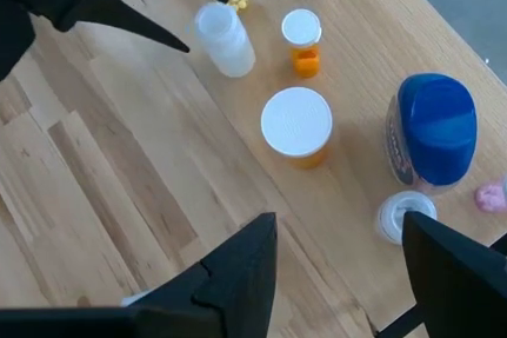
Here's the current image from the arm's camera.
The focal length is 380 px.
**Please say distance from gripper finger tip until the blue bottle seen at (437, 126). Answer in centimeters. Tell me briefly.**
The blue bottle seen at (437, 126) lies roughly 12.3 cm from the fingertips.

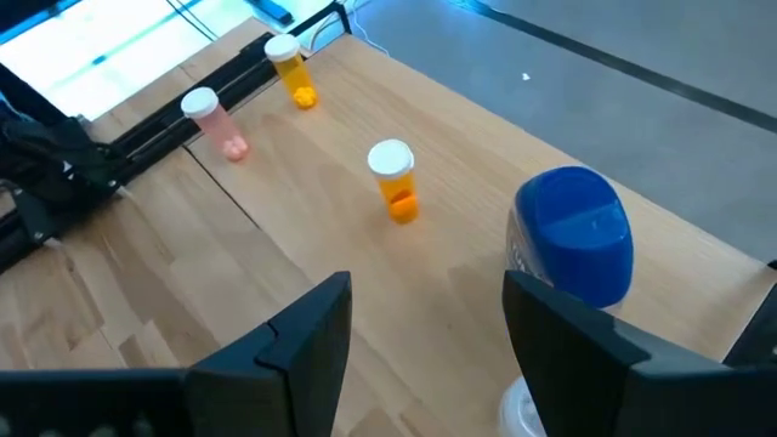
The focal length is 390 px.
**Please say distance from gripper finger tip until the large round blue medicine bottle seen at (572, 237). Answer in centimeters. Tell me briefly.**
The large round blue medicine bottle seen at (572, 237) lies roughly 8.1 cm from the fingertips.

